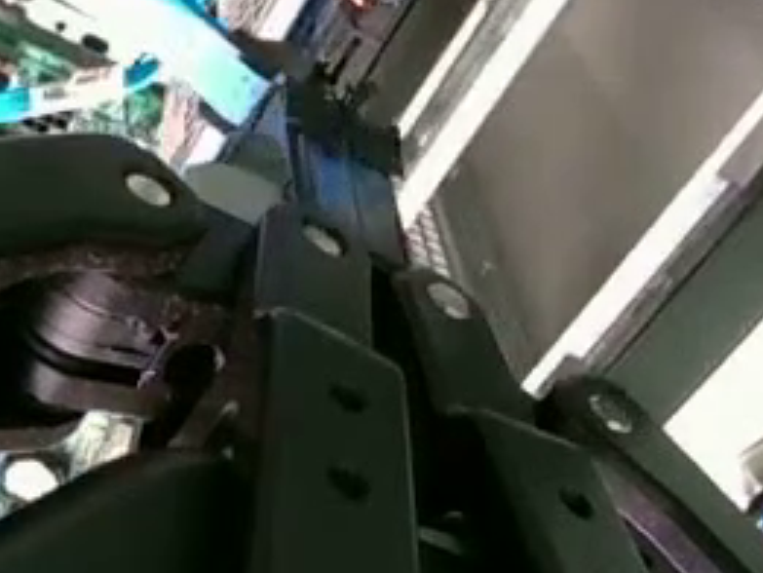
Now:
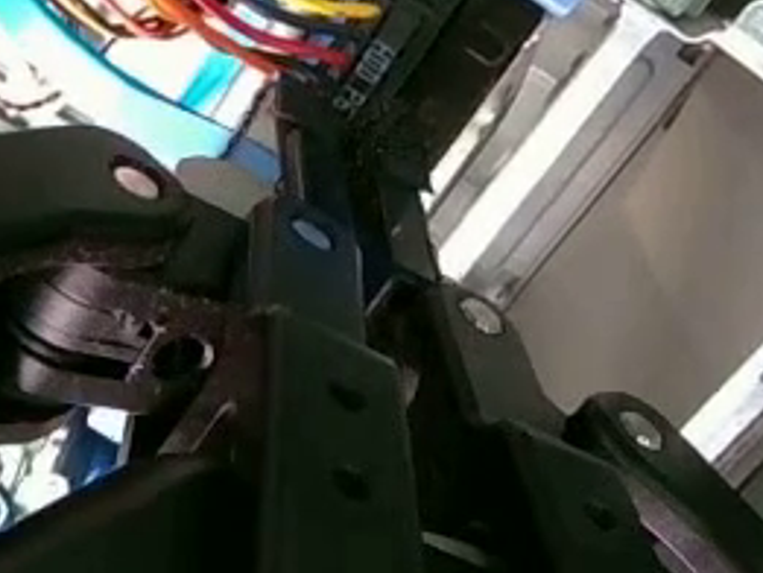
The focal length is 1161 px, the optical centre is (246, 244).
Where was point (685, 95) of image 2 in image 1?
out of view
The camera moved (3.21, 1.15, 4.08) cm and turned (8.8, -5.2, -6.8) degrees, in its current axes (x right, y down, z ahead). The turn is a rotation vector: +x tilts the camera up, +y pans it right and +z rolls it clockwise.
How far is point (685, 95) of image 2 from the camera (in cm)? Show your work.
Same point in image 1: out of view, so can't triangulate
Depth by eye ≈ 30.1 cm
